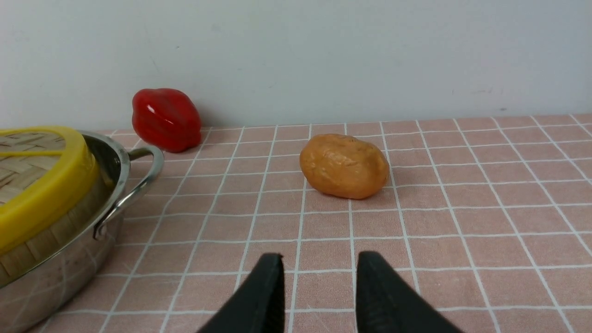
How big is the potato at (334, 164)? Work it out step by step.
Actual span ≈ 9.0 cm
Edge pixels: (299, 160), (389, 172)
Apparent span = sqrt((389 - 299)^2 + (172 - 160)^2) = 91 px
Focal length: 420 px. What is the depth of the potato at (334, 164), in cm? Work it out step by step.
Distance = focal length * actual span / apparent span = 420 * 9.0 / 91 = 41.5 cm
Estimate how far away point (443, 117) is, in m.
0.570
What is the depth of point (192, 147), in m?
0.542
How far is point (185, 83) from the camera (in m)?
0.570
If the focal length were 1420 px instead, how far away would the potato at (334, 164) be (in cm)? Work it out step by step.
Distance = focal length * actual span / apparent span = 1420 * 9.0 / 91 = 140.4 cm
